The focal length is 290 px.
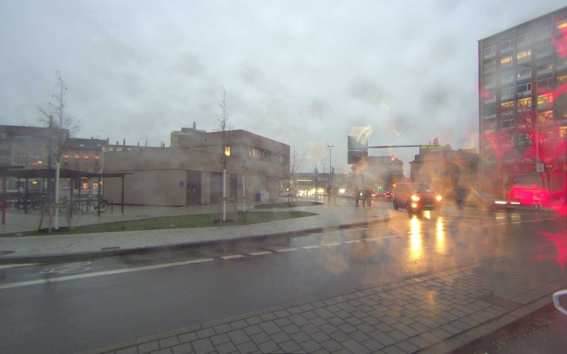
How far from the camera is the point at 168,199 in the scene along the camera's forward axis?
75.9 ft

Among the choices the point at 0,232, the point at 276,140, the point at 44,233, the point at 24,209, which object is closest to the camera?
the point at 44,233

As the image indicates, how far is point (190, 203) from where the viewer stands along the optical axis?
23720 mm

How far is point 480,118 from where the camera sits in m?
72.7

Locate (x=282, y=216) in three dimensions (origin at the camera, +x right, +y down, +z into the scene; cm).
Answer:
(-15, 181, 1469)

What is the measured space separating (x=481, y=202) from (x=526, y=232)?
21.0 ft

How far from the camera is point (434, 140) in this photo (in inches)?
1116

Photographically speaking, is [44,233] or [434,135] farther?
[434,135]

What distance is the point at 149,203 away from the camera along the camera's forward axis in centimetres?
2409

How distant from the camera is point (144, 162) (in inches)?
958

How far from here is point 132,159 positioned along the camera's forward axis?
81.7 feet

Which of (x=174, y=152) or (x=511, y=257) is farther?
(x=511, y=257)

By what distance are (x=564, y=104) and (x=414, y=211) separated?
985cm

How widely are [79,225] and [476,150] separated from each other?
275 ft

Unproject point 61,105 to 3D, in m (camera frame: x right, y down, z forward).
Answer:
(-8.66, -2.73, 11.24)

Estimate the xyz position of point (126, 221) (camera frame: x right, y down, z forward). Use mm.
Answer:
(-8003, 2058, 14656)

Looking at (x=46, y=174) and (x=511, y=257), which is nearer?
(x=46, y=174)

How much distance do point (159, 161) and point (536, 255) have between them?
31.4 m

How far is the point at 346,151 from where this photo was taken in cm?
2621

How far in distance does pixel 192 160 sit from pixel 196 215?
8.29 metres

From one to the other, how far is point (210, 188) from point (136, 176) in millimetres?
6284

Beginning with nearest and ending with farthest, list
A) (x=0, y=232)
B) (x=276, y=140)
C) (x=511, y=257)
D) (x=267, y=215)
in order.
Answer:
(x=0, y=232)
(x=267, y=215)
(x=511, y=257)
(x=276, y=140)

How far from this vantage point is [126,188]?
82.5ft
